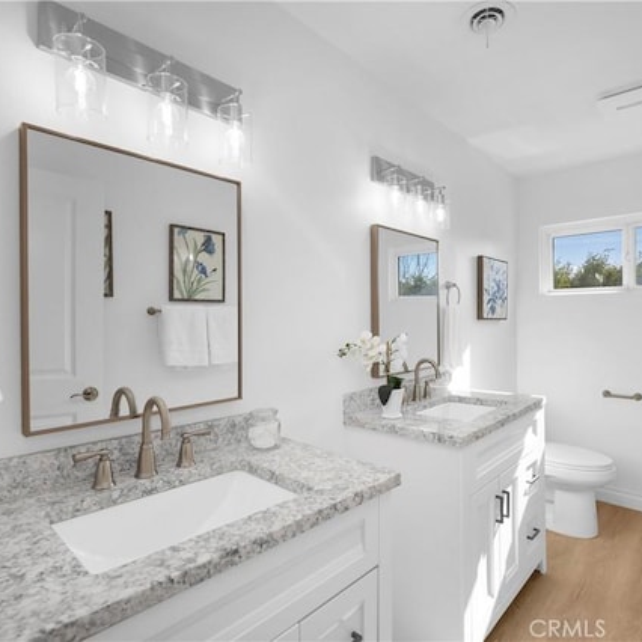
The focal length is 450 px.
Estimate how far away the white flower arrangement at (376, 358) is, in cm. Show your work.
Endpoints: (336, 354), (407, 354)
Actual size: about 30.1 cm
Apparent size = 407 - 336 = 71 px
Depth = focal length * actual size / apparent size = 450 * 30.1 / 71 = 190.8 cm
